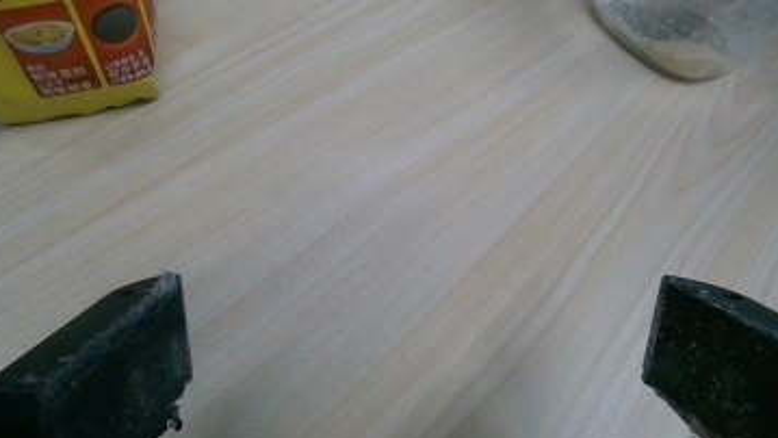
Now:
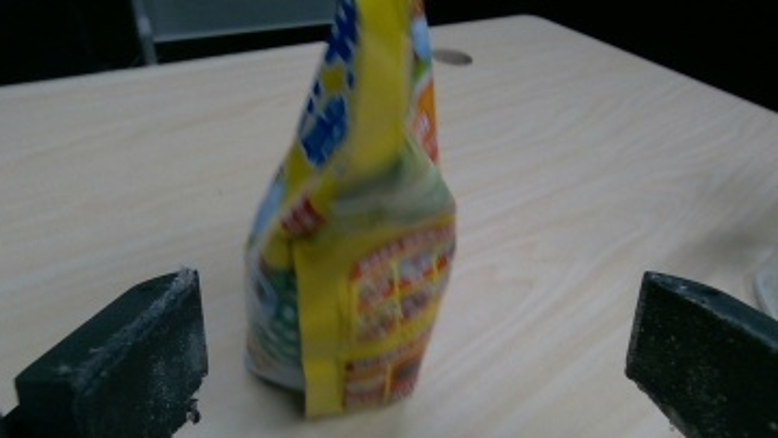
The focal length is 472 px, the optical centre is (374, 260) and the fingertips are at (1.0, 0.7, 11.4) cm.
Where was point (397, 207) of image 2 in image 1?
out of view
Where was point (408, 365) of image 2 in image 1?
[111, 15]
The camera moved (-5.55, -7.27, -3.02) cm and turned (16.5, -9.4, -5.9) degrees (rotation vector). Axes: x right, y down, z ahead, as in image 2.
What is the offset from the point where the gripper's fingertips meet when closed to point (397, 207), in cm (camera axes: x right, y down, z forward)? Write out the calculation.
Same point in image 1: out of view, so can't triangulate
Estimated depth ≈ 12.1 cm
Right of the camera = (x − centre x) × depth / focal length = (397 − 374) × 12.1 / 472 = 0.6 cm
Down from the camera = (y − centre y) × depth / focal length = (207 − 260) × 12.1 / 472 = -1.4 cm
From the fingertips = (right, down, depth) − fingertips = (0.6, -1.4, 12.1) − (1.0, 0.7, 11.4) = (-0.4, -2.1, 0.7) cm
Between the fingers? maybe
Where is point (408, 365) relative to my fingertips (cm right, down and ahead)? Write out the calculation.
Same point in image 1: (111, 15)
Lens distortion: small
With the camera's turn undone = (111, 15) rotated by (-16.5, 9.4, 5.9) degrees = (240, 161)
Parallax in y = 161 − 365 = -204 px
Pixels from centre = 161 − 260 = -99 px
Depth = (focal length × move down − pixels from centre × move ahead) / parallax = (472 × (-7.27) − (-99) × (-3.02)) / (-204) = (-3431.44 − 298.98) / (-204) = -3730.42 / (-204) = 18.3 cm
Right of the camera = (x − centre x) × depth / focal length = (408 − 374) × 18.3 / 472 = 1.3 cm
Down from the camera = (y − centre y) × depth / focal length = (365 − 260) × 18.3 / 472 = 4.1 cm
From the fingertips = (right, down, depth) − fingertips = (1.3, 4.1, 18.3) − (1.0, 0.7, 11.4) = (0.3, 3.4, 6.9) cm
Between the fingers? no
